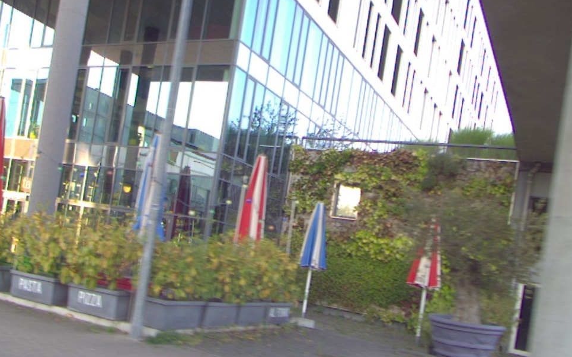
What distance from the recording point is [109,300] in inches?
319

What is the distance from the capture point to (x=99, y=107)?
20.7 metres

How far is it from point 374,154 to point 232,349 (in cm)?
1424

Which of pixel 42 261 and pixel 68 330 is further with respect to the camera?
pixel 42 261

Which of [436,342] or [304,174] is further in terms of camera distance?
[304,174]

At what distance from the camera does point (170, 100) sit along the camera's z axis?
8.00 metres

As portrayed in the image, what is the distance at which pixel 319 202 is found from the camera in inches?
866

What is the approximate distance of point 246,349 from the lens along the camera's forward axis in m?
8.30

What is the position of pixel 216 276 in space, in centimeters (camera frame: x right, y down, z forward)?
(-109, 146, 888)

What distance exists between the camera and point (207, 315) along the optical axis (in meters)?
8.87

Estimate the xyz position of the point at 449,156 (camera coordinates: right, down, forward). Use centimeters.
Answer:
(533, -66, 2024)

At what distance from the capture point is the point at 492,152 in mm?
23568

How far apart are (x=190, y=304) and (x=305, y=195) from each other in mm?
14099

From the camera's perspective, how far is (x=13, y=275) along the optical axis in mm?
9077

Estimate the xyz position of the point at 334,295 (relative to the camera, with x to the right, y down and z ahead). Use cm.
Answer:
(170, 408, 2115)

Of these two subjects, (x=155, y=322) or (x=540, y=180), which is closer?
(x=155, y=322)

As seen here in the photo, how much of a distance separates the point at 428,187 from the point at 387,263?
2.81 m

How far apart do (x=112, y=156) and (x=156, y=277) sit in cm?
1289

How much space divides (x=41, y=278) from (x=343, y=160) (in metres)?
14.3

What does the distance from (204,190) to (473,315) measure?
1093cm

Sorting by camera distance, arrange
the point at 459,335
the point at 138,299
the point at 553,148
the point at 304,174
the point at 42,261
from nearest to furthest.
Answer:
the point at 138,299 < the point at 42,261 < the point at 459,335 < the point at 553,148 < the point at 304,174

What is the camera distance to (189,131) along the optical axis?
18869 millimetres

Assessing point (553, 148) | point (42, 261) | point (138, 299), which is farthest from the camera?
point (553, 148)
